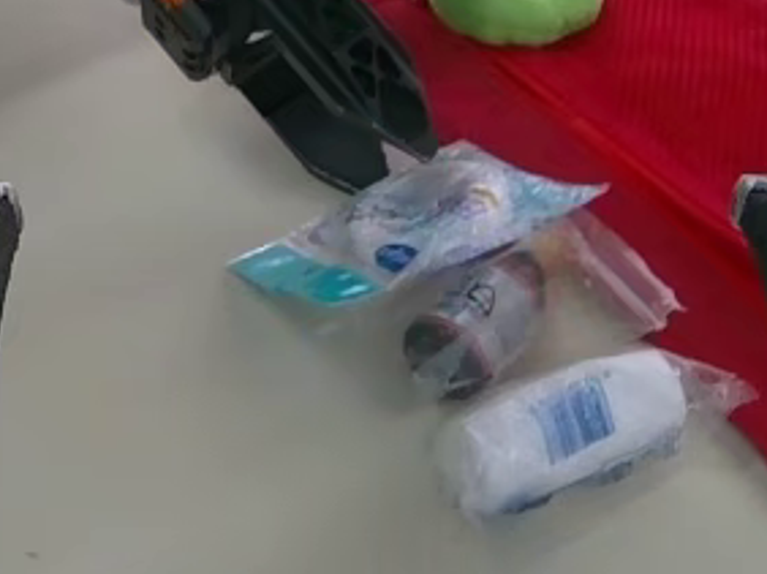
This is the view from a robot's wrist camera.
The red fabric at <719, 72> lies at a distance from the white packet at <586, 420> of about 168 mm.
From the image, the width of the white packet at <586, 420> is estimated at 32 mm.
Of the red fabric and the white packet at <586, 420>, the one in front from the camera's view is the white packet.
